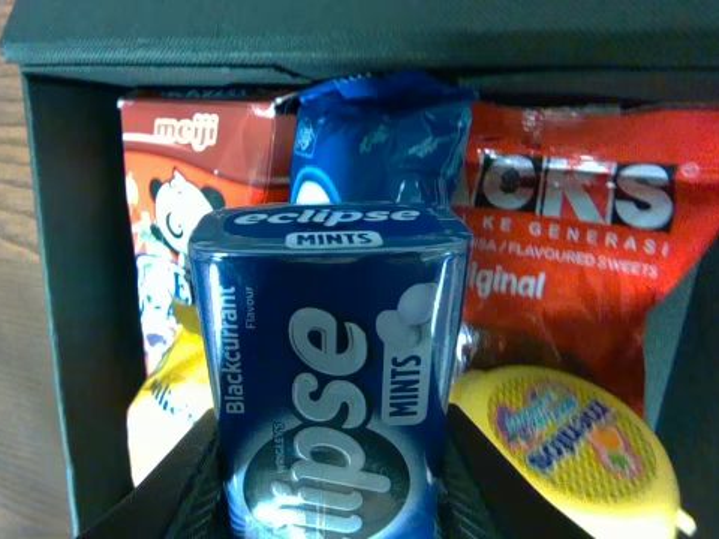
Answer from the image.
<question>Which has the larger depth value, the spot at pixel (35,297) or the spot at pixel (426,473)?</question>
<answer>The spot at pixel (35,297)</answer>
<question>The spot at pixel (441,38) is how far from the camera?</question>
<answer>Around 0.100 m</answer>
<question>As seen in the photo, which lies farther from the camera: the spot at pixel (486,131) or the spot at pixel (17,514)?</question>
<answer>The spot at pixel (17,514)</answer>
<question>Calculate the distance from the spot at pixel (184,455) to the spot at pixel (219,276).</question>
<answer>Around 0.031 m</answer>
